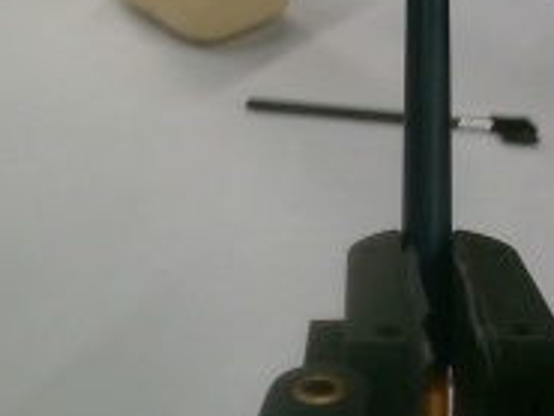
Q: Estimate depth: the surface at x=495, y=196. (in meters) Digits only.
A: 0.31
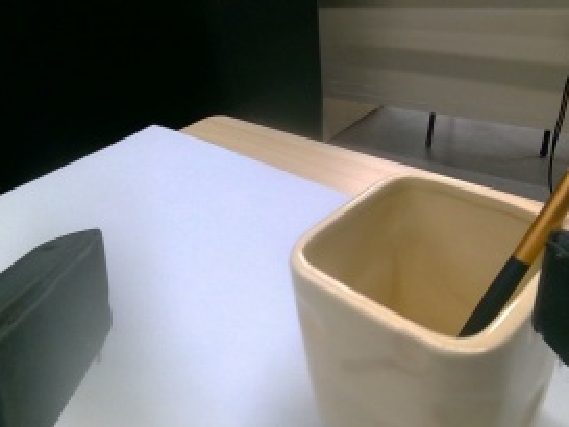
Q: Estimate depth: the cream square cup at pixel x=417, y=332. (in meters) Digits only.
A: 0.13
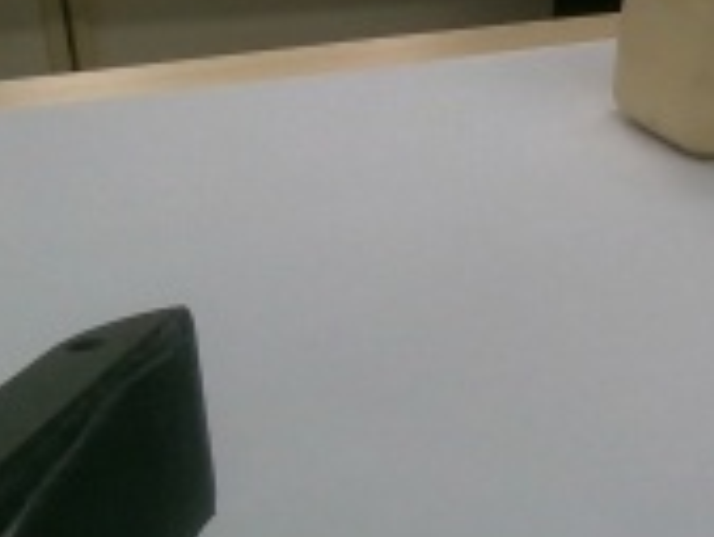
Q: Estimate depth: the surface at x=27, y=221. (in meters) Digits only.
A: 0.36
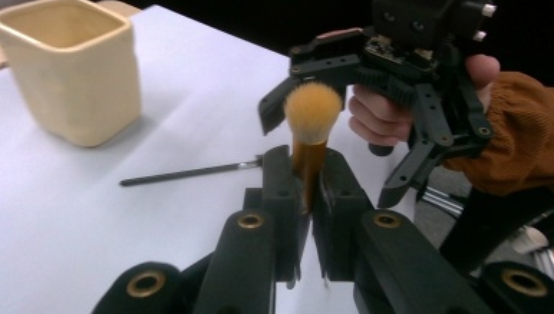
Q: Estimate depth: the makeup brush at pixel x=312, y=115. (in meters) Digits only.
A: 0.07
